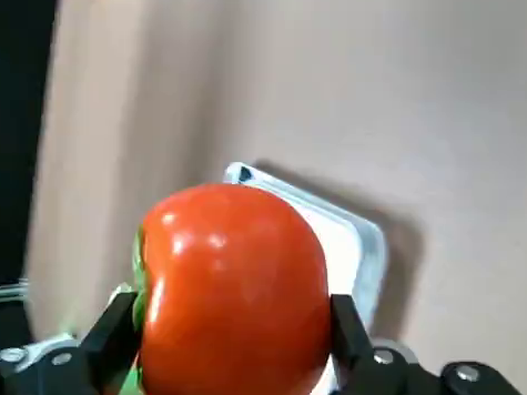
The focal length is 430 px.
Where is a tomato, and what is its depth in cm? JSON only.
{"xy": [234, 346], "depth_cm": 11.4}
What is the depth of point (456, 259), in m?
0.27
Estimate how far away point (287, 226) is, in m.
0.13
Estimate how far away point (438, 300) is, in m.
0.27
